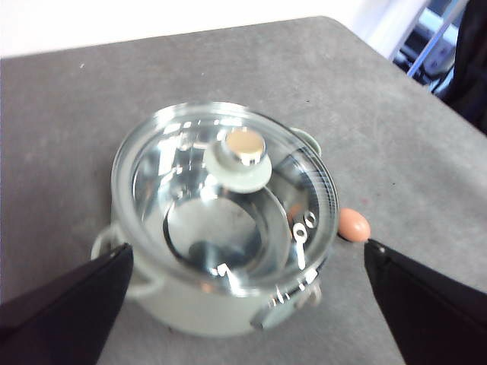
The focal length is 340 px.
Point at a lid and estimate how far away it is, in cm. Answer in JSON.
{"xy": [225, 199], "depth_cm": 49.3}
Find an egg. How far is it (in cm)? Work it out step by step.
Location: (354, 227)
Edges: (354, 211), (354, 241)
Apparent size = 241 − 211 = 30 px
Actual size ≈ 4.5 cm
Depth = focal length × actual size ÷ apparent size = 340 × 4.5 ÷ 30 = 51.0 cm
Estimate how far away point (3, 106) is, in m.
0.526
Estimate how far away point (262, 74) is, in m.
0.757
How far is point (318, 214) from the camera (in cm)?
39.3
